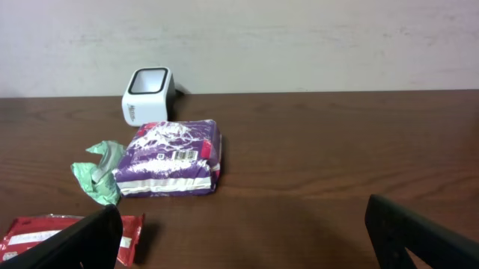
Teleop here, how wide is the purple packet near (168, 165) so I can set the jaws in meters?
Maybe 0.13 metres.

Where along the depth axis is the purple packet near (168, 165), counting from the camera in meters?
Depth: 0.30 metres.

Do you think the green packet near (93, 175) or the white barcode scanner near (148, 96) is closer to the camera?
The green packet is closer to the camera.

